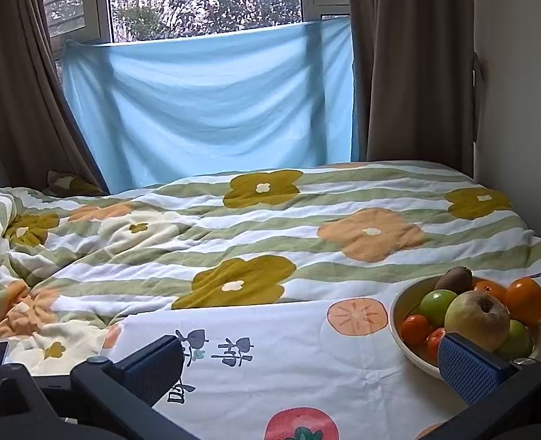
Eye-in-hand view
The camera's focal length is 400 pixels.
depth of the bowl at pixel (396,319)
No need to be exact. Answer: Approximately 0.5 metres.
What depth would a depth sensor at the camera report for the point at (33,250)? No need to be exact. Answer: Approximately 1.1 metres.
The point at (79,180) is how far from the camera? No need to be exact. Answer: Approximately 1.7 metres.
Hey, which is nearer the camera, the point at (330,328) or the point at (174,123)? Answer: The point at (330,328).
